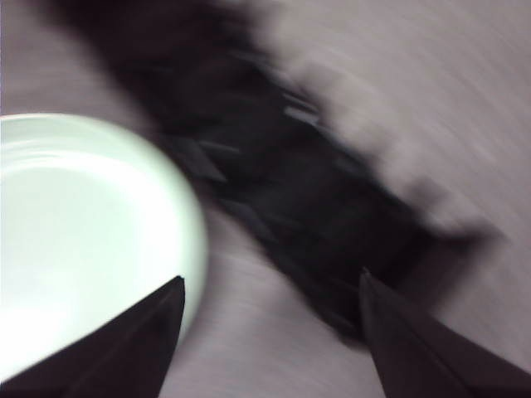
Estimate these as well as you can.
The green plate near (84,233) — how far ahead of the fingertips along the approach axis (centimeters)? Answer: ~13.9 cm.
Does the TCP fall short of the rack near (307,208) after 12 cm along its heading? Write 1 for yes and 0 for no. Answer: 1
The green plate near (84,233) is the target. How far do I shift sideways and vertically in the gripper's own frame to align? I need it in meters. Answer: Left by 0.136 m / down by 0.050 m.
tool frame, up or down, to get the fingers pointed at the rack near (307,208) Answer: Down.
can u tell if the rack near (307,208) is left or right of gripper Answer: Right.
